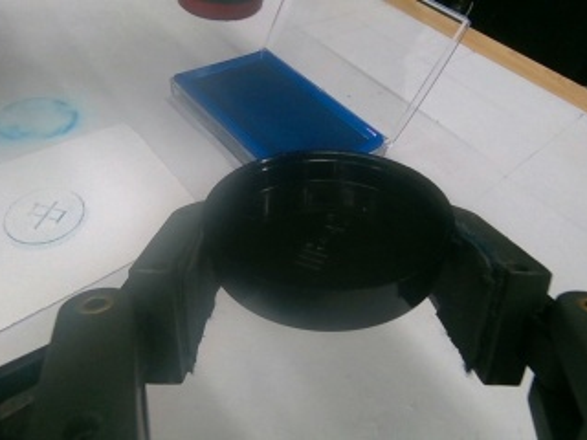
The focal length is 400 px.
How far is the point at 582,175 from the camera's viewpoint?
0.300 meters

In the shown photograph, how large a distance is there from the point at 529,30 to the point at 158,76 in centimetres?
168.8

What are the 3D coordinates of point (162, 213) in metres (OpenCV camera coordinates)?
(-0.073, -0.004, 0.221)

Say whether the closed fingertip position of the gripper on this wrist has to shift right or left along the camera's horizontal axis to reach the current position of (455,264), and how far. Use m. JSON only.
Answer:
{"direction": "right", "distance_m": 0.025}

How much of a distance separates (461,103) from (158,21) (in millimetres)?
280

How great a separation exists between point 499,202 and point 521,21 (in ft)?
5.390

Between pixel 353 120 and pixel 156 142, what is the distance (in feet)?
0.434

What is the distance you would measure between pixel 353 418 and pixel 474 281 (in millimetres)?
119

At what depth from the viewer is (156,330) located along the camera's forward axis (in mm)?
63

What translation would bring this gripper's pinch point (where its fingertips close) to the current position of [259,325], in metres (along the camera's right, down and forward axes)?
(-0.023, 0.043, 0.075)

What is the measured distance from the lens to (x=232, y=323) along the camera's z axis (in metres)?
0.186

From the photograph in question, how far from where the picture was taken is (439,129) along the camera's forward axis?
1.022ft

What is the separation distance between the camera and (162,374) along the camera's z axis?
0.214 feet

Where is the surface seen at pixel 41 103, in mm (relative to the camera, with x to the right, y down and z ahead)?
(-171, -79, 266)

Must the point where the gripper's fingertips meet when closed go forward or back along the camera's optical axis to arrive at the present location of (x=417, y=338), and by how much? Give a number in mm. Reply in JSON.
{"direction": "forward", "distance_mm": 82}

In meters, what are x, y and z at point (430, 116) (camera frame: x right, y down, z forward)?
(0.110, -0.084, 0.322)

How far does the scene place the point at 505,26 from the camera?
158.3 centimetres

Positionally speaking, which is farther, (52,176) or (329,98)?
(329,98)

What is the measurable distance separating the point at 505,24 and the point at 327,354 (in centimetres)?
182.6

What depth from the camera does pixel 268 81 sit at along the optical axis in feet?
0.965

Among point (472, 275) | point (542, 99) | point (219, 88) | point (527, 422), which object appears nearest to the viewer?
point (472, 275)

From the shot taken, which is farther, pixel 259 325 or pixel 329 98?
pixel 329 98

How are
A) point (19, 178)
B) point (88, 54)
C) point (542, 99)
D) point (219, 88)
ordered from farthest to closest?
point (542, 99) > point (88, 54) > point (219, 88) > point (19, 178)

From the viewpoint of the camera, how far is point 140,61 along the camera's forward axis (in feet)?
1.030

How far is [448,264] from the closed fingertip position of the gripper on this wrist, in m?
0.039

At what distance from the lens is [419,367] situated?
18.5 centimetres
